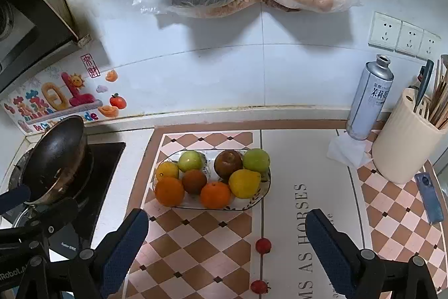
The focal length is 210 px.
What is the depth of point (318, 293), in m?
0.293
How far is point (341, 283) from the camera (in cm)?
6.4
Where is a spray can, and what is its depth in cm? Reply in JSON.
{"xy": [377, 78], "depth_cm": 34.1}
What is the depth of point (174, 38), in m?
0.405
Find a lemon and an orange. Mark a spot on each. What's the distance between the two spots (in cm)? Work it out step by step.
Lemon: pixel (244, 182), depth ≈ 39.8 cm
Orange: pixel (215, 195), depth ≈ 39.6 cm
Difference in the image plane ≈ 6.3 cm
Depth difference = 39.8 − 39.6 = 0.2 cm
Straight-line distance = √(difference in the image plane² + depth difference²) = √(6.3² + 0.2²) = 6.3 cm
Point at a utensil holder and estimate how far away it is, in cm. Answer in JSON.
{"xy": [402, 151], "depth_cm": 33.3}
